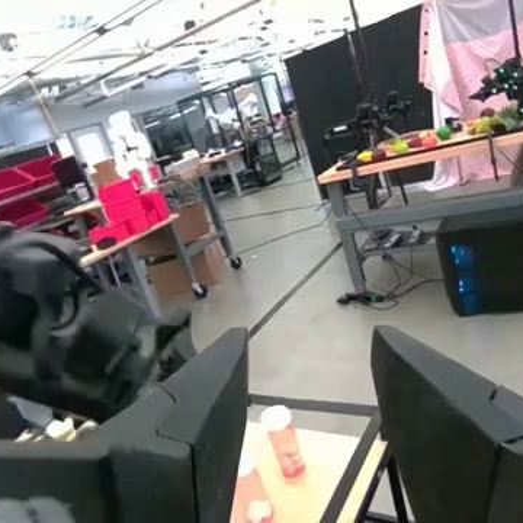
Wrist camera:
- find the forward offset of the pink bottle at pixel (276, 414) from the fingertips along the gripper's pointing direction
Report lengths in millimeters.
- 238 mm
